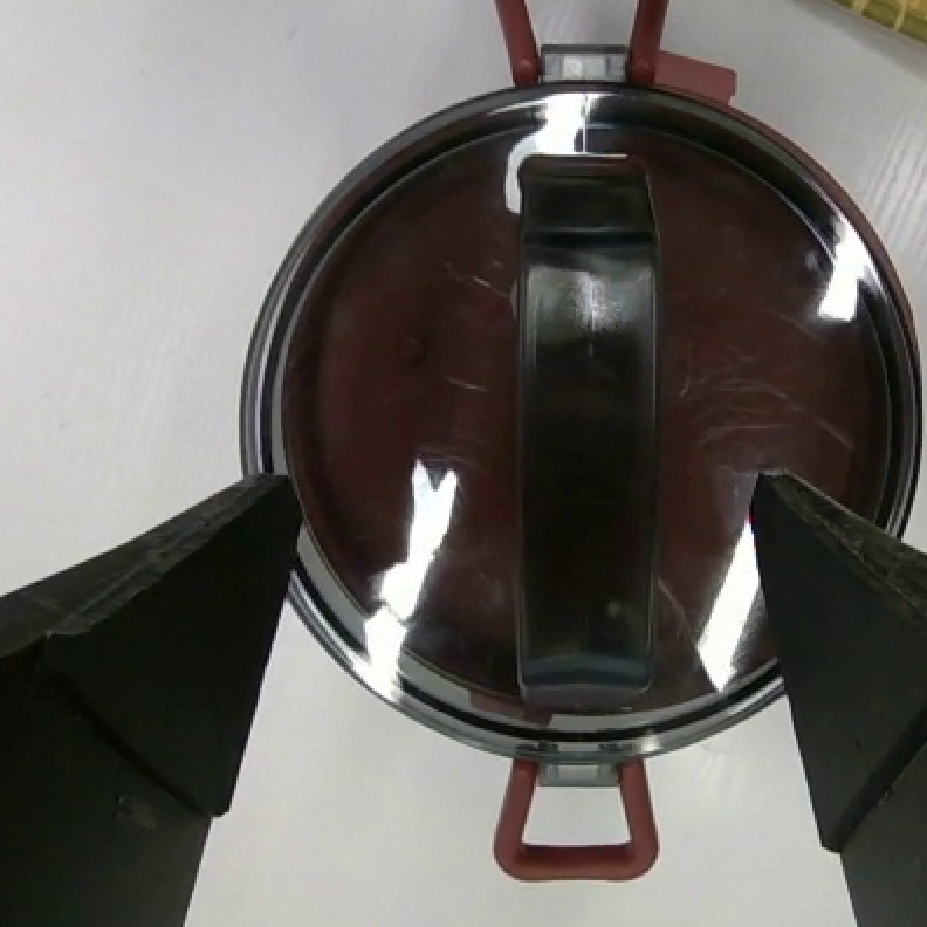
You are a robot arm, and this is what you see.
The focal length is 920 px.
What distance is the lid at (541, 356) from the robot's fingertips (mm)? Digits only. 22
